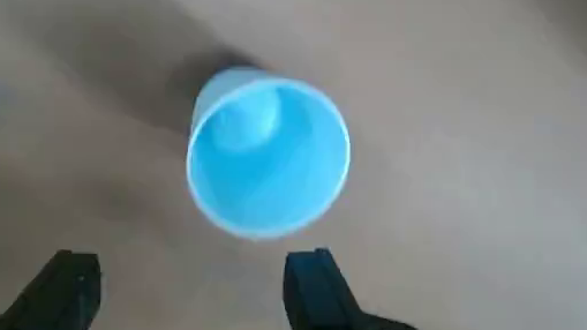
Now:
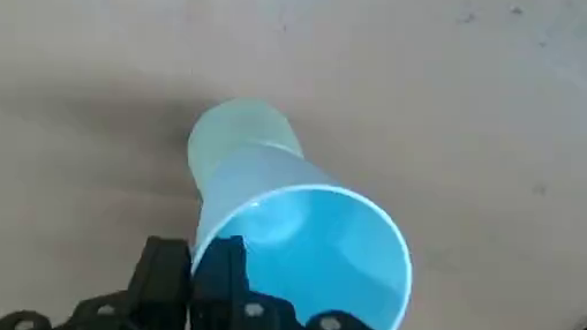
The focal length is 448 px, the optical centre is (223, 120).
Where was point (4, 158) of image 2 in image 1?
out of view
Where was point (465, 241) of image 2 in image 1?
out of view
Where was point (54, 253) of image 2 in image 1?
out of view
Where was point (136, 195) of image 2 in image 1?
out of view
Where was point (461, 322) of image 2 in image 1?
out of view
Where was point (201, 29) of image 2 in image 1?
out of view
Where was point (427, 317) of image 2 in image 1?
out of view
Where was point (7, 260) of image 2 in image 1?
out of view
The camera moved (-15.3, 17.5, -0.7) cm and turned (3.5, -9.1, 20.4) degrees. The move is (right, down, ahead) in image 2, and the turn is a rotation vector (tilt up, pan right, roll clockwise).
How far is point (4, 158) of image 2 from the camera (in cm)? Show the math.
Same point in image 1: out of view, so can't triangulate
Depth ≈ 29.4 cm
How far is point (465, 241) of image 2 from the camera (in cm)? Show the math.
Same point in image 1: out of view, so can't triangulate
Depth ≈ 33.5 cm
